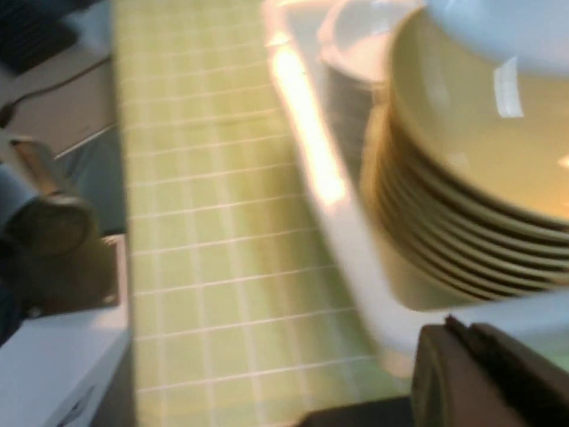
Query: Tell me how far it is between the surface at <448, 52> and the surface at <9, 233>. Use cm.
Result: Roughly 37.2 cm
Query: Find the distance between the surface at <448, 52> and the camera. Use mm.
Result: Roughly 446 mm
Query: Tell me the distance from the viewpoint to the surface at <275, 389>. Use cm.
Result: Roughly 45.4 cm
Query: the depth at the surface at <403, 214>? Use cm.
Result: Roughly 41.4 cm
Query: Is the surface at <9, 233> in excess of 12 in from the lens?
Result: Yes
